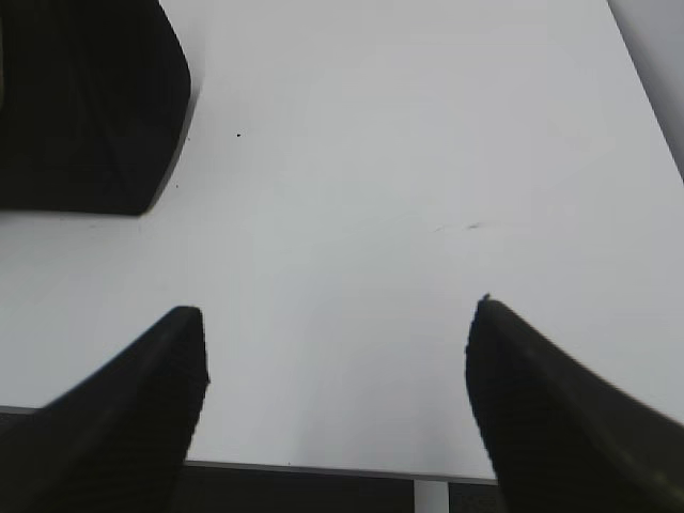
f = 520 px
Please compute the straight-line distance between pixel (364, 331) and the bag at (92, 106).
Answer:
Roughly 22.9 cm.
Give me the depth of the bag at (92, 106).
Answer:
Roughly 33.8 cm.
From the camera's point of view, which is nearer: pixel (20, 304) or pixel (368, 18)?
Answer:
Pixel (20, 304).
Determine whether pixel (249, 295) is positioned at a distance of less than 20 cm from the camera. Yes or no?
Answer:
No.
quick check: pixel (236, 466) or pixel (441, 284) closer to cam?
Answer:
Pixel (236, 466).
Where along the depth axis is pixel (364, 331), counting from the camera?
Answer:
Roughly 35.1 cm.
